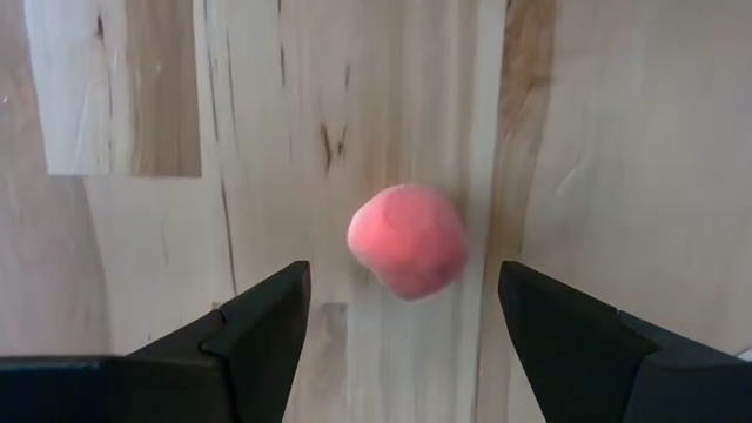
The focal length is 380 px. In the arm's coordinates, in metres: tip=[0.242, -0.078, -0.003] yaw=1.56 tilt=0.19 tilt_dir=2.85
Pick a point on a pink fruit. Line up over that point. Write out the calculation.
Pink fruit: at (409, 239)
Going straight down, the gripper lands at: (413, 281)
Gap right in the image ≈ -0.001 m
Gap up in the image ≈ 0.014 m
Image right, in the arm's axes = (cos(yaw), sin(yaw)) = (cos(1.56), sin(1.56)) = (0.011, 1.000)
Image up, in the arm's axes = (-sin(yaw), cos(yaw)) = (-1.000, 0.011)
Move = gap right * image right + gap up * image up = -0.001 * (0.011, 1.000) + 0.014 * (-1.000, 0.011) = (-0.014, -0.001) m
Target = tip + move = (0.242, -0.078) + (-0.014, -0.001) = (0.228, -0.079) m
Length of the move = sqrt((-0.014)^2 + (-0.001)^2) = 0.014 m
Lined up already (within 0.02 m)? 0.014 < 0.02, so yes
